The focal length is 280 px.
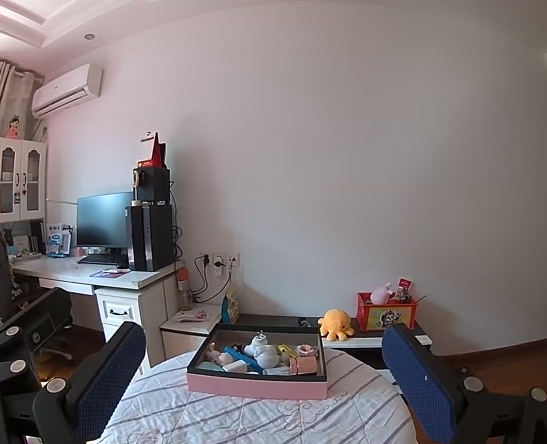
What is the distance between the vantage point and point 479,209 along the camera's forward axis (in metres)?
1.531

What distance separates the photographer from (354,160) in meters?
1.632

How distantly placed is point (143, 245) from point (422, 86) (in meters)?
2.017

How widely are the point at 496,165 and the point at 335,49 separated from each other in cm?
135.9

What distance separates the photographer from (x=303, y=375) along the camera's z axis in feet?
1.581

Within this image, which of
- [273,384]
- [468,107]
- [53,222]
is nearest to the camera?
[273,384]

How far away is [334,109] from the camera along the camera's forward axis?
64.52 inches

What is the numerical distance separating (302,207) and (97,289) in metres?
1.253

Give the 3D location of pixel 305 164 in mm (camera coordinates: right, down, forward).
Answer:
(191, -344, 1665)

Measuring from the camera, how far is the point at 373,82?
1604 millimetres

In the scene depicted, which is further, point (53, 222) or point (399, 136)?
point (53, 222)

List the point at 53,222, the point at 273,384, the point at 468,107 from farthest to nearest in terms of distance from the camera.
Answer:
the point at 53,222, the point at 468,107, the point at 273,384

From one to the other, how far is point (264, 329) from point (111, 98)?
6.940ft

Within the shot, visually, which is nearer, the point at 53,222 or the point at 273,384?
the point at 273,384

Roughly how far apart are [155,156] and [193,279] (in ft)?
2.644

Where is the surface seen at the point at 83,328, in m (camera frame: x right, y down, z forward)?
(-1.677, 0.915, 1.958)

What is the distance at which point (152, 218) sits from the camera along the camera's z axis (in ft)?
4.782

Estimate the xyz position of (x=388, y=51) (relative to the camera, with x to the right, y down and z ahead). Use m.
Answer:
(0.793, -1.190, 1.580)

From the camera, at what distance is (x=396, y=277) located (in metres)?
1.613

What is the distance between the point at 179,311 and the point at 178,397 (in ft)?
4.084

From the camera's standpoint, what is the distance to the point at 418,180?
1586 mm

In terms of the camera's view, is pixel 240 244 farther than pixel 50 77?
No

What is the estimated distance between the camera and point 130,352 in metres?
0.095
